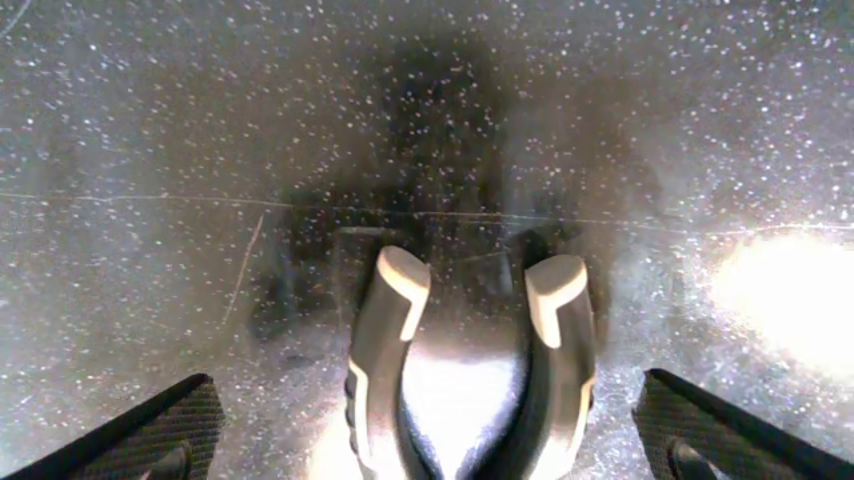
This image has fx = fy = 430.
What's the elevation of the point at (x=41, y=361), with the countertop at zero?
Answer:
The point at (x=41, y=361) is 0 cm above the countertop.
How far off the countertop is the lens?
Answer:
The lens's height over the countertop is 9 cm.
